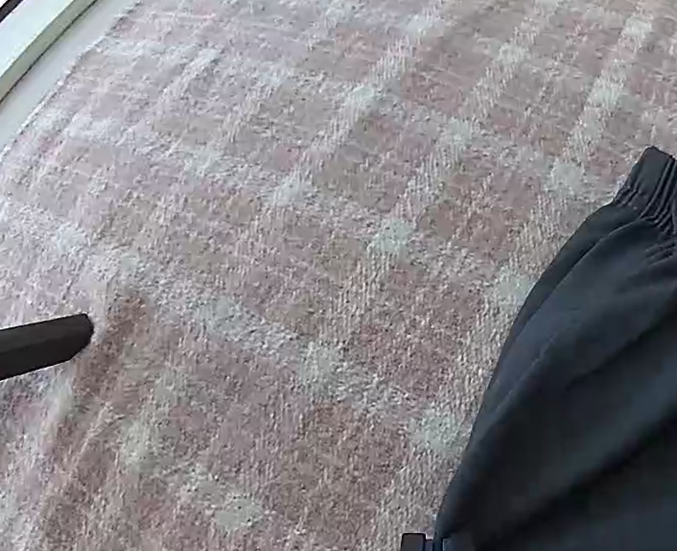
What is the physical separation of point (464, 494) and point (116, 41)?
0.980 feet

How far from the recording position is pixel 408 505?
172 millimetres

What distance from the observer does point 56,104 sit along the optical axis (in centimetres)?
29.1

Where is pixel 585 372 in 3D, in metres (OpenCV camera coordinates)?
(0.066, 0.025, 0.147)

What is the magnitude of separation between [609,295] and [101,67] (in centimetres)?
28.0

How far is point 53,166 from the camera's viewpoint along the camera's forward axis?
0.887 ft

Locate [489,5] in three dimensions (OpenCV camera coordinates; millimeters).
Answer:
(71, -143, 277)

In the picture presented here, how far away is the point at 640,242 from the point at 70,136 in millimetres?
264

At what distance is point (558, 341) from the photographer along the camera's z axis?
15.0 cm

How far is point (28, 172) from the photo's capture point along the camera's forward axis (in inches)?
10.73

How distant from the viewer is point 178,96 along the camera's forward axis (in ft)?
0.90

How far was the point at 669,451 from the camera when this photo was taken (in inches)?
5.35

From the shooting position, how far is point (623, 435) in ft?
0.45

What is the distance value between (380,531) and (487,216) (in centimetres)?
12.0
